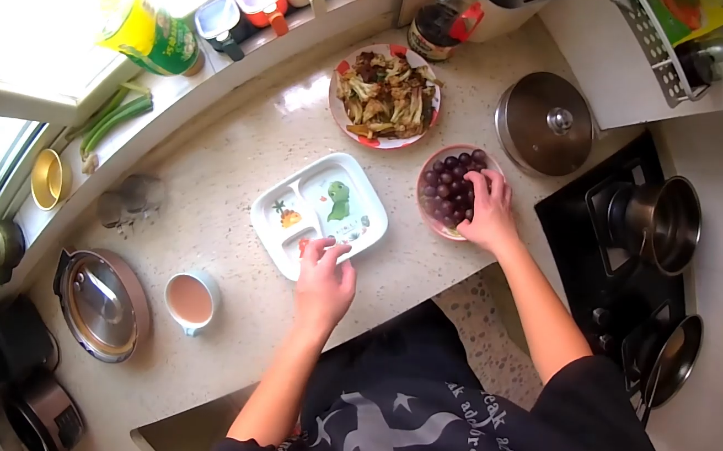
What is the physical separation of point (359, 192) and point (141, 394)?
78.3cm

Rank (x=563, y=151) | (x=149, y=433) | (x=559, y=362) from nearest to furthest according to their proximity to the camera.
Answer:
(x=559, y=362)
(x=563, y=151)
(x=149, y=433)

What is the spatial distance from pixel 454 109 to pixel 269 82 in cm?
37.0

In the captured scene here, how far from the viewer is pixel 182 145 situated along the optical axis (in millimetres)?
613

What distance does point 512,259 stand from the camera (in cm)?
49.4

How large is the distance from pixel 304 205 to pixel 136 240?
0.425 meters

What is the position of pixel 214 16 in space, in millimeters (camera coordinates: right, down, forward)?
(-225, -316, 409)

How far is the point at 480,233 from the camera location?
55.3 cm

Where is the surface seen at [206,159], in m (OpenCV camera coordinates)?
(-0.320, -0.136, 0.642)

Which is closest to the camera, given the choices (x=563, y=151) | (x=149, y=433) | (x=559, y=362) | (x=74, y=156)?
(x=559, y=362)

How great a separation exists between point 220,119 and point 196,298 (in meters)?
0.358

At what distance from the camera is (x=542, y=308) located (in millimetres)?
427

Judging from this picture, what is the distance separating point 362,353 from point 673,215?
826mm

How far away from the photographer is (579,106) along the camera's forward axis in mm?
591

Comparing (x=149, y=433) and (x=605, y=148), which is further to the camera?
(x=149, y=433)

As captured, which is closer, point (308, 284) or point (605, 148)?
point (308, 284)

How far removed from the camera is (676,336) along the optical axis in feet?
2.025

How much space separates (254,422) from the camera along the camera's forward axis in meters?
0.378

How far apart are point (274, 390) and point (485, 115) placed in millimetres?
623

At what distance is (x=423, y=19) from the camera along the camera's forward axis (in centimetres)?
49.1

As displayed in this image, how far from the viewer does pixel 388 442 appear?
0.307 metres

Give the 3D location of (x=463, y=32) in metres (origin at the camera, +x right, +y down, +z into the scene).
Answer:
(0.181, -0.350, 0.524)
